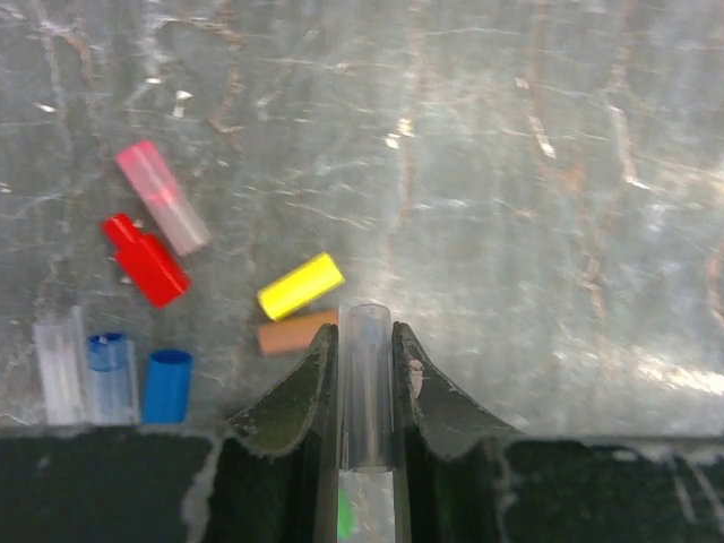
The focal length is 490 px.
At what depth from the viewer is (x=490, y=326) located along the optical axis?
0.678ft

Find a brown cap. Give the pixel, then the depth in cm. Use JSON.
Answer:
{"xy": [289, 335], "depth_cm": 18.4}

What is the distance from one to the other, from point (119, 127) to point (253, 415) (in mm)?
128

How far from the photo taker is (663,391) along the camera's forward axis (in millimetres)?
231

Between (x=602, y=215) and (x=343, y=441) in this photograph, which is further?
(x=602, y=215)

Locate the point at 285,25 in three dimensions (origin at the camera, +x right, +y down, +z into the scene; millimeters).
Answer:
(-26, -85, 168)

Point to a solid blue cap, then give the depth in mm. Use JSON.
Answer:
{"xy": [166, 386], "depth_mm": 174}

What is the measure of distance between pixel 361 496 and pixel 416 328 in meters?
0.079

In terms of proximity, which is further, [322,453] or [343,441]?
[343,441]

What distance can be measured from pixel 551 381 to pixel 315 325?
11.2 centimetres

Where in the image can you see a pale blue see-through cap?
[111,376]

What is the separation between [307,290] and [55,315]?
8.9 cm

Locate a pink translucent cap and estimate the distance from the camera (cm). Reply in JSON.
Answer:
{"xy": [162, 195], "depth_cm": 16.5}

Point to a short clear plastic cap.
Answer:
[367, 385]

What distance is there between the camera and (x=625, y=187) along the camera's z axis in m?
0.204

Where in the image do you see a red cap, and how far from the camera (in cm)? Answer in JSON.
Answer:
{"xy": [147, 260], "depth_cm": 16.6}

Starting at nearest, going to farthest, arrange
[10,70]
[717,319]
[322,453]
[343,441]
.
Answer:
[322,453] < [343,441] < [10,70] < [717,319]

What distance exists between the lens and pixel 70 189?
0.550 ft

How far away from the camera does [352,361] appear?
0.389ft

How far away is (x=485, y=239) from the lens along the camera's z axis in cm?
19.8

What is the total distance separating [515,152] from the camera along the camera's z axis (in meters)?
0.192

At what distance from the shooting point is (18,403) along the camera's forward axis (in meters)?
0.180

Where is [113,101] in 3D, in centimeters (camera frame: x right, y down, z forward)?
(-8.3, -5.7, 16.4)
